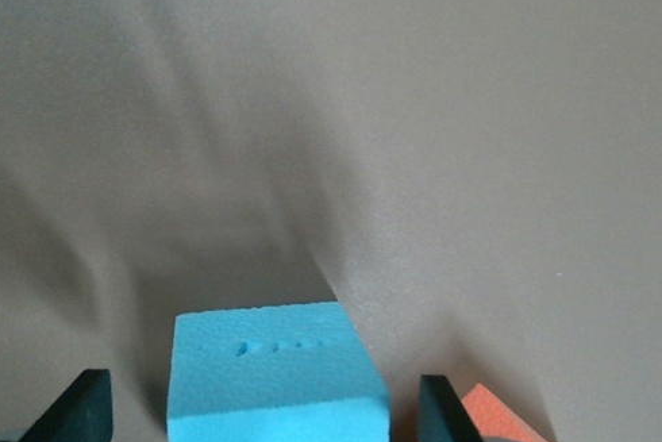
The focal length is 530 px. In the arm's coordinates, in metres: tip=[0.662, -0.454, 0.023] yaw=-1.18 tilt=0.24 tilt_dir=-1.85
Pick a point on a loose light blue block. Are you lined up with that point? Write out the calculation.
Loose light blue block: pixel (274, 408)
Going straight down, the gripper lands at: (265, 401)
Gap right in the picture ≈ -0.001 m
Gap up in the picture ≈ 0.017 m
Picture right, in the arm's axes = (cos(yaw), sin(yaw)) = (cos(-1.18), sin(-1.18)) = (0.381, -0.925)
Picture up, in the arm's axes = (-sin(yaw), cos(yaw)) = (0.925, 0.381)
Move = gap right × picture right + gap up × picture up = -0.001 × (0.381, -0.925) + 0.017 × (0.925, 0.381) = (0.015, 0.007) m
Goal = tip + move = (0.662, -0.454) + (0.015, 0.007) = (0.677, -0.447) m
Distance to move = √(0.015² + 0.007²) = 0.017 m
Lined up (within 0.02 m)? 0.017 < 0.02, so yes
